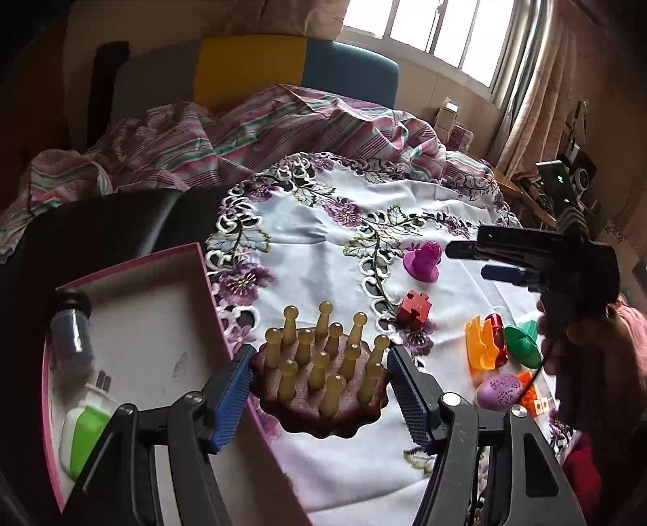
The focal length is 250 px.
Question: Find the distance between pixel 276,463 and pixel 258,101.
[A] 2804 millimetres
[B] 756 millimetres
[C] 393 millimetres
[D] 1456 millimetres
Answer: [B] 756 millimetres

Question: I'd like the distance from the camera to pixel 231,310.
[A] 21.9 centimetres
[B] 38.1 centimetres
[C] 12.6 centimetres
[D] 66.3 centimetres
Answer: [A] 21.9 centimetres

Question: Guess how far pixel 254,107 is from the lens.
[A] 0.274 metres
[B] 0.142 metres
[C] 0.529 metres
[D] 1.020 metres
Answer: [C] 0.529 metres

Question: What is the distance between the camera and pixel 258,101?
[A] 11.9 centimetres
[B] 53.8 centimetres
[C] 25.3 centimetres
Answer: [B] 53.8 centimetres

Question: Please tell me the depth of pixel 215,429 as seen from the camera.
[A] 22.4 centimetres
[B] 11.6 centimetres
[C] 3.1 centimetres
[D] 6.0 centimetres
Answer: [D] 6.0 centimetres

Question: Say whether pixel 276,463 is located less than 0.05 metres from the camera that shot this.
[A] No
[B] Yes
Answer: [A] No

